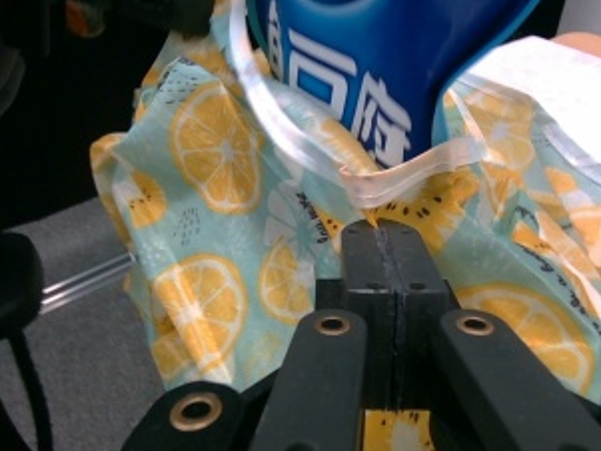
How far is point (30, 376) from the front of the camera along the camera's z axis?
34.9cm

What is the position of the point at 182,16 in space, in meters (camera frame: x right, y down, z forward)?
(-0.054, -0.097, 0.207)

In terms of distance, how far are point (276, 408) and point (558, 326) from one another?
0.332 ft

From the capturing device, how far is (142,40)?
113.2 cm

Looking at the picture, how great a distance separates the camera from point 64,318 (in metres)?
1.171

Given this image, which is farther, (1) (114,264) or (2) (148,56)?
(1) (114,264)

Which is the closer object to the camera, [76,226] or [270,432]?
[270,432]

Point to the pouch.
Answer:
[234,206]

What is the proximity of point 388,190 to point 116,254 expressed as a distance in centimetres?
133.0

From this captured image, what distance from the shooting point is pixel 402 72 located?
0.397ft

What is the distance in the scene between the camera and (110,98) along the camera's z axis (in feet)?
3.890

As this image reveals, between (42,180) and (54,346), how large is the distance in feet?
1.478

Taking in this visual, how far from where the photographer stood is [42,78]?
43.21 inches

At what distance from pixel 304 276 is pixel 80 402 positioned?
103.7cm

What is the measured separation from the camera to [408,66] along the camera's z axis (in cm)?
12.1

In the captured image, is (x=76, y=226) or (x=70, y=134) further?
(x=76, y=226)

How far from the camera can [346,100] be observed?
0.139 metres

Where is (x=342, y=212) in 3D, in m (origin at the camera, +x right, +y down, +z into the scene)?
(0.014, -0.004, 0.136)
